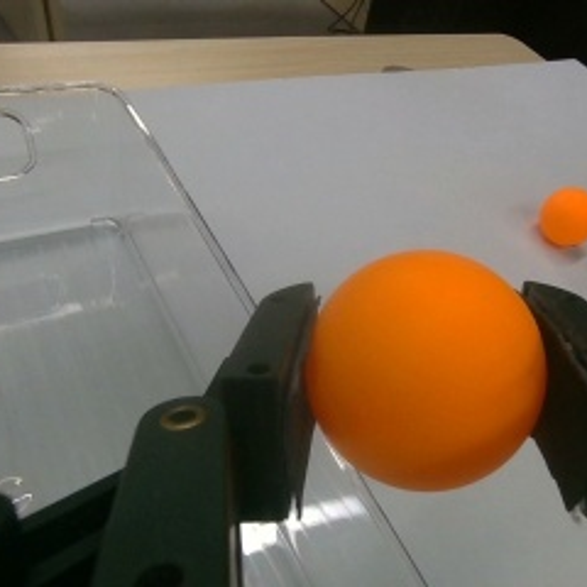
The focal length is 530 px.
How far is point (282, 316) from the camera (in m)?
0.087
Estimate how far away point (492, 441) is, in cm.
7.6
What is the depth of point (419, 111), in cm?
44.4
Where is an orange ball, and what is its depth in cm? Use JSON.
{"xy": [426, 363], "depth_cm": 6.9}
